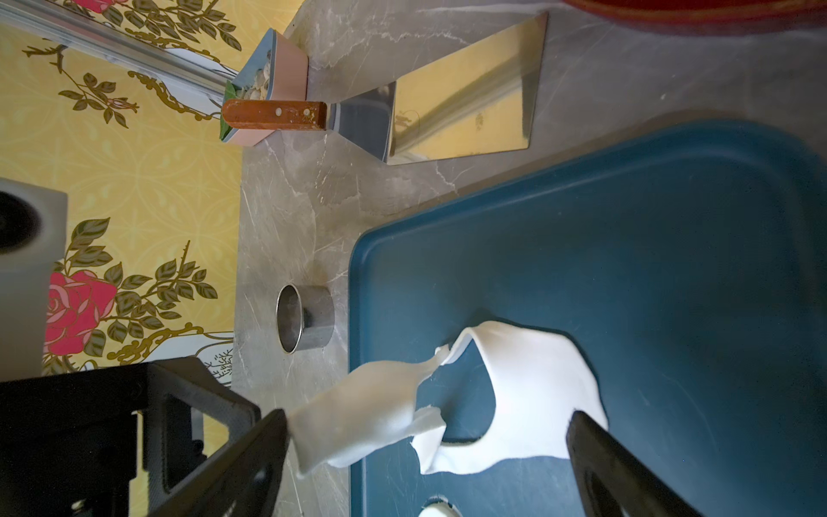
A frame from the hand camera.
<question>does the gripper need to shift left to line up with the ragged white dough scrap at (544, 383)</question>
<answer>No</answer>
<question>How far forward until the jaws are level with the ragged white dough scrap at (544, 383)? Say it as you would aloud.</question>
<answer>Four centimetres</answer>
